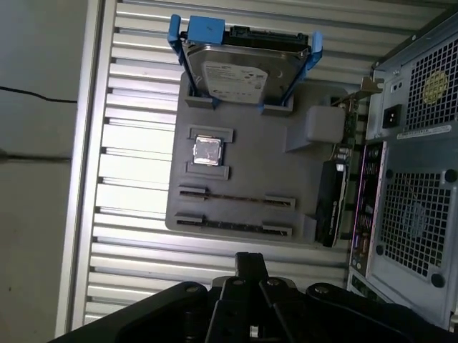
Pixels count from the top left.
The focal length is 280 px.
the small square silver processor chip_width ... 3.4 cm
